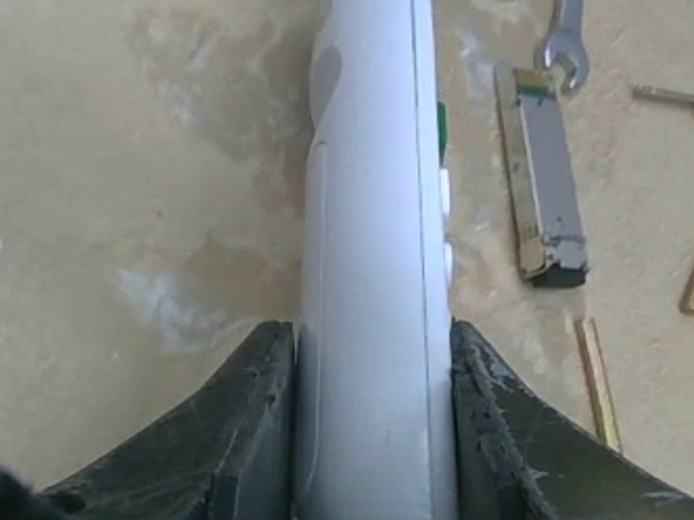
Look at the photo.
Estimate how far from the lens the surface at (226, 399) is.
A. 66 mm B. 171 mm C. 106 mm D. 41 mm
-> C
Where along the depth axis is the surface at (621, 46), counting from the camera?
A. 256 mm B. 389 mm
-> A
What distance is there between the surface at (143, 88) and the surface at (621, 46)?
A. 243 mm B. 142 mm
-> B
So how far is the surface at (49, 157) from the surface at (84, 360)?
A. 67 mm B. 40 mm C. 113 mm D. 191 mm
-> B
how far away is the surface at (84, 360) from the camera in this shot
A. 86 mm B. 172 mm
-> B
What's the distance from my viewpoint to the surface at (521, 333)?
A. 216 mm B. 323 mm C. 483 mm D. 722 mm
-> A
